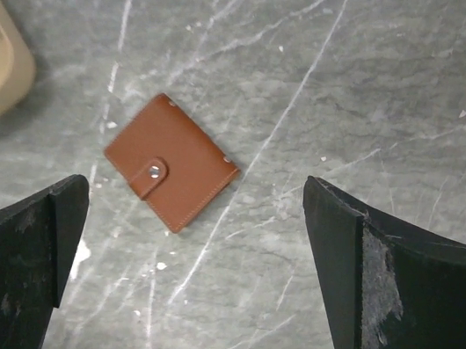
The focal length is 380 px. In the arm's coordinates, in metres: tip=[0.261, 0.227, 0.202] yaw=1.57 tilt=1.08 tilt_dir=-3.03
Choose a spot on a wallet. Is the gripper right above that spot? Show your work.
Wallet: at (175, 167)
Spot straight below the gripper: (250, 202)
Offset right in the picture ≈ -0.063 m
Offset up in the picture ≈ 0.031 m
Picture right, in the arm's axes = (cos(yaw), sin(yaw)) = (cos(1.57), sin(1.57)) = (0.001, 1.000)
Picture up, in the arm's axes = (-sin(yaw), cos(yaw)) = (-1.000, 0.001)
Move = offset right · picture right + offset up · picture up = -0.063 · (0.001, 1.000) + 0.031 · (-1.000, 0.001) = (-0.031, -0.063) m
Target = tip + move = (0.261, 0.227) + (-0.031, -0.063) = (0.230, 0.164) m
Length of the move = √((-0.031)² + (-0.063)²) = 0.070 m
Lined up (within 0.02 m)? 0.070 ≥ 0.02, so no
